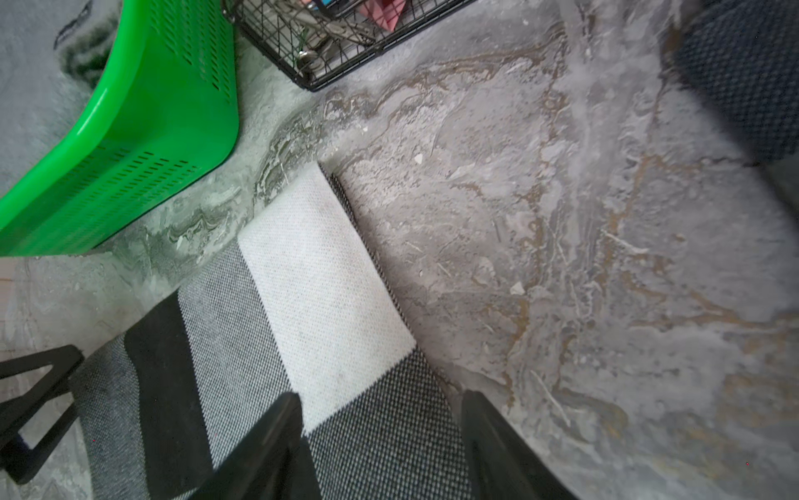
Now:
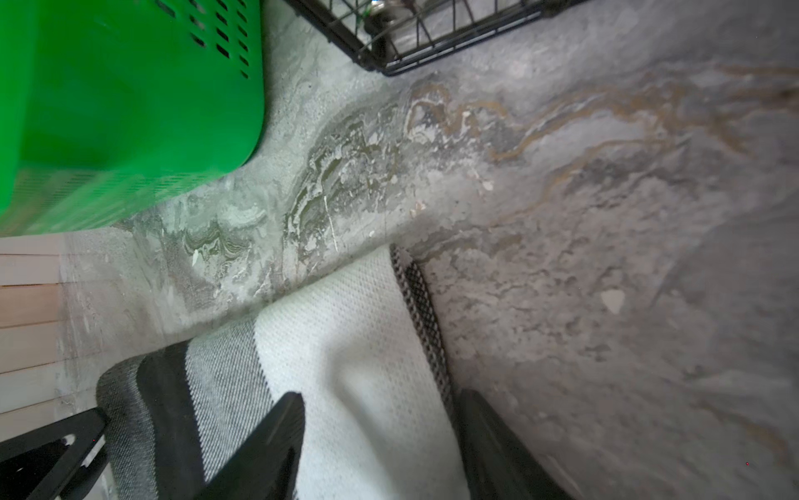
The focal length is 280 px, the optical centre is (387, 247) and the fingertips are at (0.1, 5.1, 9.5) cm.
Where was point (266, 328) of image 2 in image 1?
[246, 231]
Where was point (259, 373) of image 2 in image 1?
[241, 263]
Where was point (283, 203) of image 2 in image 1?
[253, 177]
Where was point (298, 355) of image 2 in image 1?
[270, 239]
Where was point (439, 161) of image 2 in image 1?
[342, 125]
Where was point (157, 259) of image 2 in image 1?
[140, 260]
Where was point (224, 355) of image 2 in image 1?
[213, 268]
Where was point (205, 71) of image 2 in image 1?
[205, 97]
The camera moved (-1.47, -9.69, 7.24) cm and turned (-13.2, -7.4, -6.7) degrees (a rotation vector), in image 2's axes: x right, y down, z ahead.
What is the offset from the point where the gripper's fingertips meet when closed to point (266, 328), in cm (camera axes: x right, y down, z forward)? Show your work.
Match in image 1: (246, 231)
Lens distortion: small
Corrected for the turn = (246, 231) rotated by (13.2, 7.4, 6.7) degrees = (290, 153)
Disparity in y = 153 - 328 = -175 px
Pixels from centre = 153 - 247 = -94 px
Depth = (focal length * move down - pixels from centre * move ahead) / disparity = (280 * (-9.69) - (-94) * 7.24) / (-175) = (-2713.2 - (-680.56)) / (-175) = -2032.64 / (-175) = 11.6 cm
Right of the camera: about -5.0 cm
Down from the camera: about 3.1 cm
From the fingertips = (right, down, depth) - fingertips = (-5.0, 3.1, 11.6) - (0.1, 5.1, 9.5) = (-5.1, -2.0, 2.1) cm
If I closed now, would that point be between the fingertips? no
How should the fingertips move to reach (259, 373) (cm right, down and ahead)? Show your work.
Match in image 1: (241, 263)
Lens distortion: small
Corrected for the turn = (241, 263) rotated by (13.2, 7.4, 6.7) degrees = (285, 184)
Disparity in y = 184 - 373 = -189 px
Pixels from centre = 184 - 247 = -63 px
Depth = (focal length * move down - pixels from centre * move ahead) / disparity = (280 * (-9.69) - (-63) * 7.24) / (-189) = (-2713.2 - (-456.12)) / (-189) = -2257.08 / (-189) = 11.9 cm
Right of the camera: about -5.4 cm
Down from the camera: about 5.0 cm
From the fingertips = (right, down, depth) - fingertips = (-5.4, 5.0, 11.9) - (0.1, 5.1, 9.5) = (-5.5, -0.1, 2.4) cm
If I closed now, would that point be between the fingertips? no
